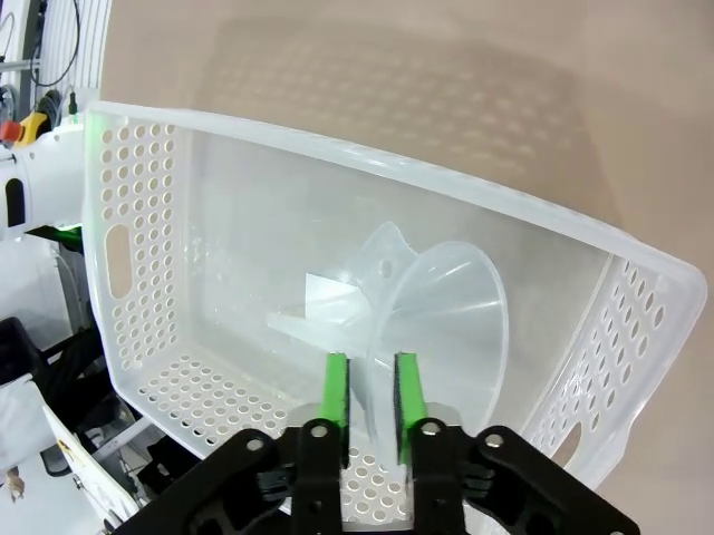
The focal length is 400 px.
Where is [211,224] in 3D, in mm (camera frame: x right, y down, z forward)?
(-102, -33, 264)

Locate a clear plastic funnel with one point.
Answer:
[446,313]

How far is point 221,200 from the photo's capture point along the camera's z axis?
0.830ft

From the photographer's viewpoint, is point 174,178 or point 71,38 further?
point 71,38

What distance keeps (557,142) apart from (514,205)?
0.251 feet

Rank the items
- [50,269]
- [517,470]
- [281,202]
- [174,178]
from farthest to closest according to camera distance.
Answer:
[50,269], [174,178], [281,202], [517,470]

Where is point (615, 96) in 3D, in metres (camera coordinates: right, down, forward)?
(0.111, -0.076, 0.139)

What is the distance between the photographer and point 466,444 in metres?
0.099

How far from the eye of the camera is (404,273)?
0.677 ft

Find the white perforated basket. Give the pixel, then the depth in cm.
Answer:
(135,256), 24.7 cm

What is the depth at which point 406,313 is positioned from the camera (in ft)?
0.694

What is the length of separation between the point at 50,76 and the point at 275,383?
720 mm

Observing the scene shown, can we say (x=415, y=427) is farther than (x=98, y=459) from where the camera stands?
No

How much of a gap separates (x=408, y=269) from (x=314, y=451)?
126mm

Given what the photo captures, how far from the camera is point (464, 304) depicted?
0.651 ft

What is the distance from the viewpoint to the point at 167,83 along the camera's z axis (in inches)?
9.48

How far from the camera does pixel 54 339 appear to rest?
2.137 metres

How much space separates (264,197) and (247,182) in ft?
0.054

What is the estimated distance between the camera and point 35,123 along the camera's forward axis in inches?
19.89
